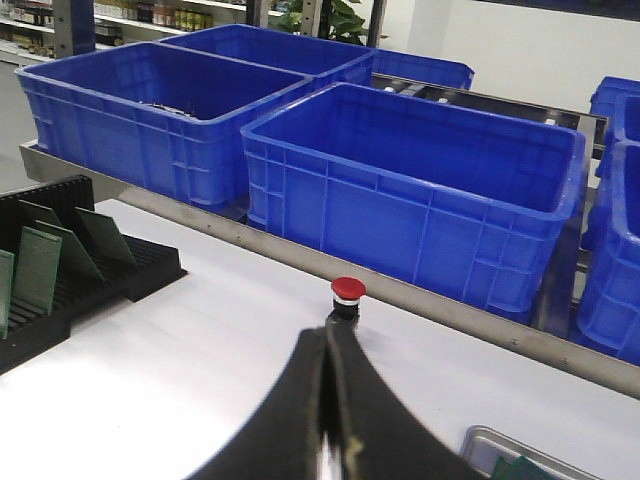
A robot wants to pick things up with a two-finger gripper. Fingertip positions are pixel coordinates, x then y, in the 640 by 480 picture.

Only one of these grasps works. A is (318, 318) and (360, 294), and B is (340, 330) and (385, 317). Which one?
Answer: A

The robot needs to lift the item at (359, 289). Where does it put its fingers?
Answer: [[319, 303], [370, 313]]

